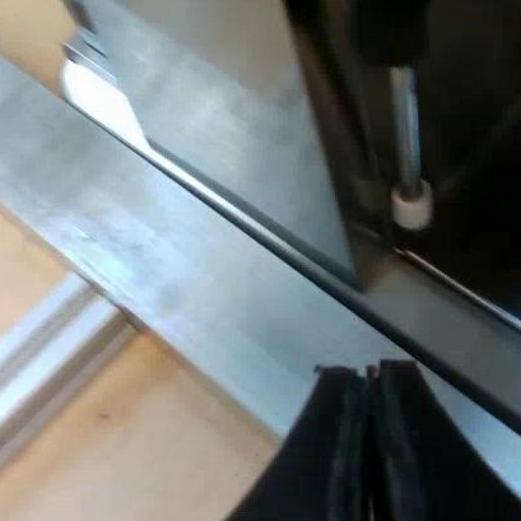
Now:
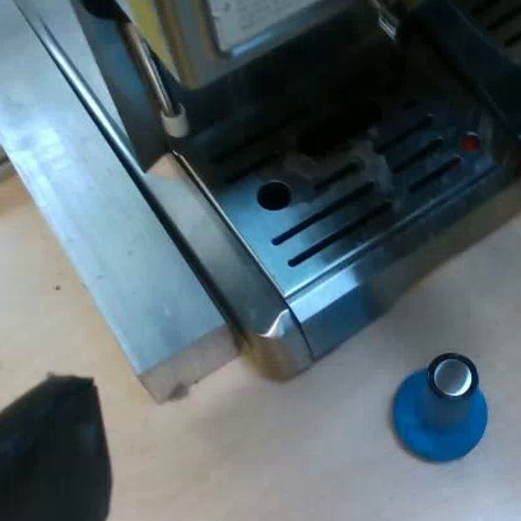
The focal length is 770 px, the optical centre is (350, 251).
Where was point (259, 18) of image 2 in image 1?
out of view
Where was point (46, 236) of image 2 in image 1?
[214, 420]
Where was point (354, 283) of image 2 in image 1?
out of view
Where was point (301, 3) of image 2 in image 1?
out of view
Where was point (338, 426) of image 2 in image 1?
out of view
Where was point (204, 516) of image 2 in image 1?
out of view
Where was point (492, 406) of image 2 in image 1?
out of view
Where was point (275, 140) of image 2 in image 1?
out of view
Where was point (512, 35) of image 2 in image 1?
out of view
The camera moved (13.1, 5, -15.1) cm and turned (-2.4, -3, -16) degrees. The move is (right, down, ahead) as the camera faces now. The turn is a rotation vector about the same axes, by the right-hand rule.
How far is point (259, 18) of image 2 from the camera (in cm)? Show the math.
In image 1: out of view, so can't triangulate
Estimated depth ≈ 23.2 cm
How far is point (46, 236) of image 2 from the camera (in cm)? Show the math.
In image 1: (214, 420)
Lens distortion: small
With the camera's turn undone = (214, 420) rotated by (2.4, 3, 16) degrees = (219, 348)
Parallax in x = 219 - 46 = 173 px
Pixels from centre = 219 - 350 = -131 px
Depth = (focal length × move right - pixels from centre × move ahead) / parallax = (770 × 13.1 - (-131) × (-15.1)) / 173 = (10087 - 1978.1) / 173 = 8108.9 / 173 = 46.9 cm
